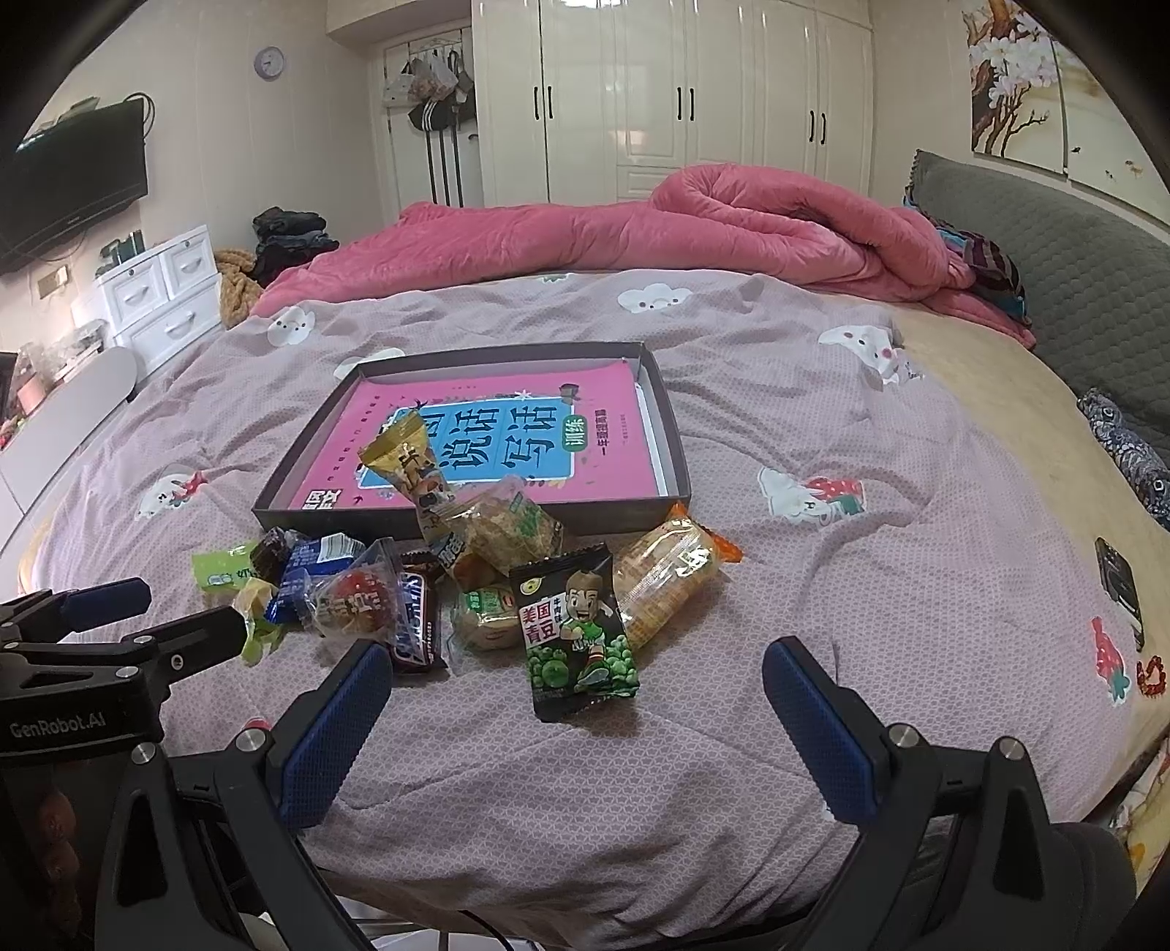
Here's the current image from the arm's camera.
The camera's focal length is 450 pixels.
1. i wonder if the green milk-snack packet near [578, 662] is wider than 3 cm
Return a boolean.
True
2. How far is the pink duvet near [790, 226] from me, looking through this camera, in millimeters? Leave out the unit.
749
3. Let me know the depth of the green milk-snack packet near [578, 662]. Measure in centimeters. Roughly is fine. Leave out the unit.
18
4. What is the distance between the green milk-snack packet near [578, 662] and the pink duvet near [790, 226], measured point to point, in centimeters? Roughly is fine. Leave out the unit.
99
